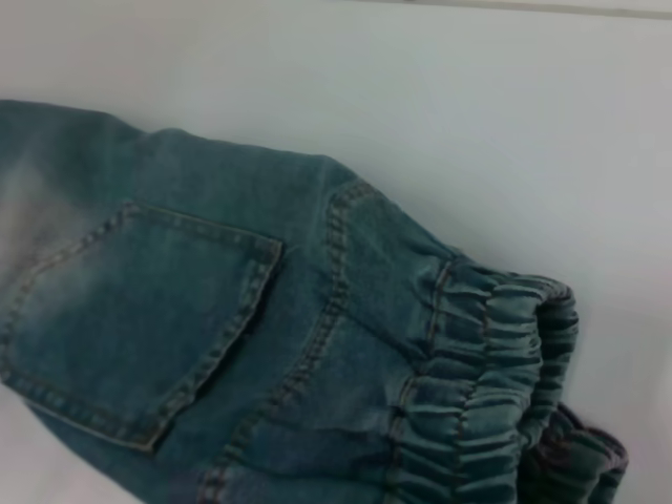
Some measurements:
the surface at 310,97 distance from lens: 368 mm.
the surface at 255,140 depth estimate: 367 mm.
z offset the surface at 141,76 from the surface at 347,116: 68 mm.
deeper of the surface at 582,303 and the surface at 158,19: The surface at 158,19.
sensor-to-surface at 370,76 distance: 360 mm.
